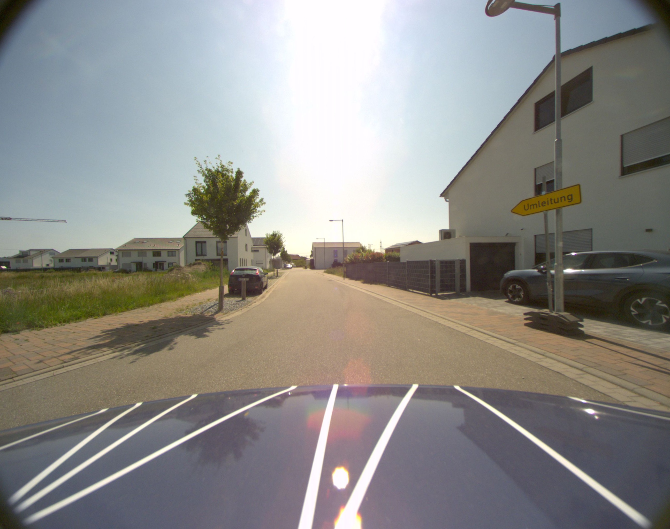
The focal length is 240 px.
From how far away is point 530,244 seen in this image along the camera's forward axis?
1030 centimetres

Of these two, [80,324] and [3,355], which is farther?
[80,324]

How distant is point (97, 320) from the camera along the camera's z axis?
7230 millimetres

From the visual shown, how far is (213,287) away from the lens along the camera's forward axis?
16.0 metres

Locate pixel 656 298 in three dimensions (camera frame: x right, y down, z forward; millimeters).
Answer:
(6229, 607, 4571)

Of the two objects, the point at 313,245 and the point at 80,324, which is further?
the point at 313,245

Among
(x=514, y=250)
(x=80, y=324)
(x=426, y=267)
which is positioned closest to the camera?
(x=80, y=324)

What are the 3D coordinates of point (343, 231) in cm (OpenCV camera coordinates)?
(80, -398, 2658)

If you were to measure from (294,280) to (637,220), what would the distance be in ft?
69.4

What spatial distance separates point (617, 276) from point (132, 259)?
7699cm

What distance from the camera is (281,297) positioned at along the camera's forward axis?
1223cm

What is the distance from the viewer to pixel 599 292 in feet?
17.1

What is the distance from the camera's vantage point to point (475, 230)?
13296 mm

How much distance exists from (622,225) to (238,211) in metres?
12.8

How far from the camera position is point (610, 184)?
25.2ft

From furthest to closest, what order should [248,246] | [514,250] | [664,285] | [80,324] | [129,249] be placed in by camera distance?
1. [129,249]
2. [248,246]
3. [514,250]
4. [80,324]
5. [664,285]

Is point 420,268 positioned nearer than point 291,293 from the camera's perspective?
Yes

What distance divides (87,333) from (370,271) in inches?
579

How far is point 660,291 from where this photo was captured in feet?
14.3

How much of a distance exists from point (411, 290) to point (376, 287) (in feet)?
11.2

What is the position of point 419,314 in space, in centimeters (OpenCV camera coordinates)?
(254, 144, 716)

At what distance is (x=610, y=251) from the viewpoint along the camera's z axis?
25.3 feet

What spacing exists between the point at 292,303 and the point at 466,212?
11.3 m
